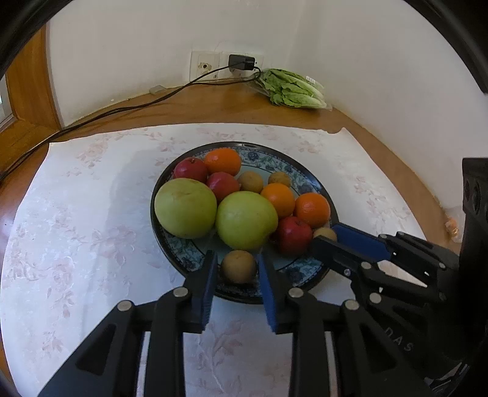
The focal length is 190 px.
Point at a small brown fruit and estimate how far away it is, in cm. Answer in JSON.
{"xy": [278, 177], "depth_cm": 18.0}
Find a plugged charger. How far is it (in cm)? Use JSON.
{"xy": [243, 62], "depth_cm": 37.2}
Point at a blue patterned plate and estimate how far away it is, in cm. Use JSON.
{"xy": [304, 272], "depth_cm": 14.0}
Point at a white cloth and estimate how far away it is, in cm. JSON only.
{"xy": [84, 250], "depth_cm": 12.2}
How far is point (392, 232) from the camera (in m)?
0.199
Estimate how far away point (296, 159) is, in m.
0.249
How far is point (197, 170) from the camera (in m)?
0.150
